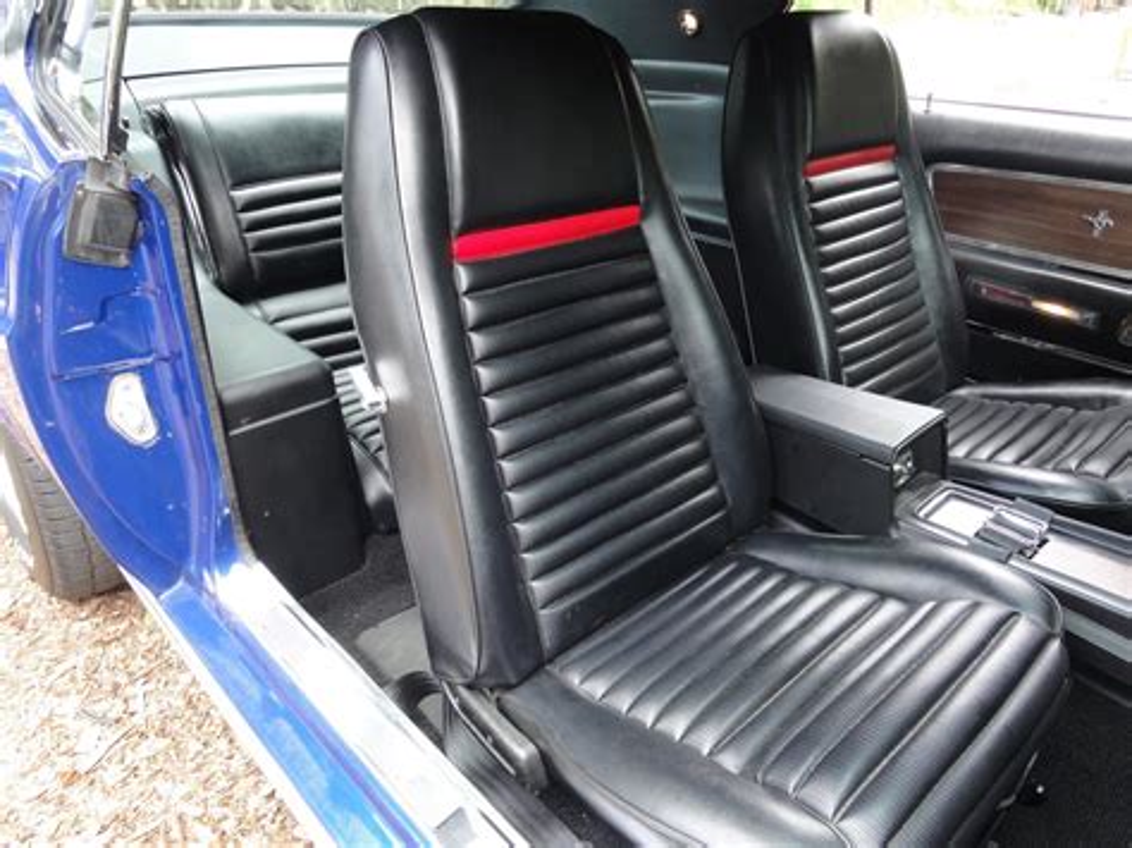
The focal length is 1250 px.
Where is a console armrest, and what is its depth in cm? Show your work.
Location: (844, 447)
Endpoints: (763, 416), (942, 474)
Apparent size = sqrt((942 - 763)^2 + (474 - 416)^2) = 188 px
Actual size ≈ 26.1 cm
Depth = focal length * actual size / apparent size = 1250 * 26.1 / 188 = 173.5 cm
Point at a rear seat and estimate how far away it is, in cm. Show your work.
Location: (280, 237)
Endpoints: (228, 99), (390, 529)
Apparent size = sqrt((390 - 228)^2 + (529 - 99)^2) = 460 px
Actual size ≈ 84.8 cm
Depth = focal length * actual size / apparent size = 1250 * 84.8 / 460 = 230.4 cm
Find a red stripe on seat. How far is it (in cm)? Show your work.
Location: (543, 235)
Endpoints: (452, 252), (638, 216)
Apparent size = sqrt((638 - 452)^2 + (252 - 216)^2) = 189 px
Actual size ≈ 22.9 cm
Depth = focal length * actual size / apparent size = 1250 * 22.9 / 189 = 151.5 cm
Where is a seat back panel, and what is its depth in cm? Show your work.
Location: (839, 213)
Endpoints: (786, 17), (891, 395)
Apparent size = sqrt((891 - 786)^2 + (395 - 17)^2) = 392 px
Actual size ≈ 62.3 cm
Depth = focal length * actual size / apparent size = 1250 * 62.3 / 392 = 198.7 cm
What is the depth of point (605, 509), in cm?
155.9
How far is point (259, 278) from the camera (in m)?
2.318
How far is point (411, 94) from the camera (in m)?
1.379
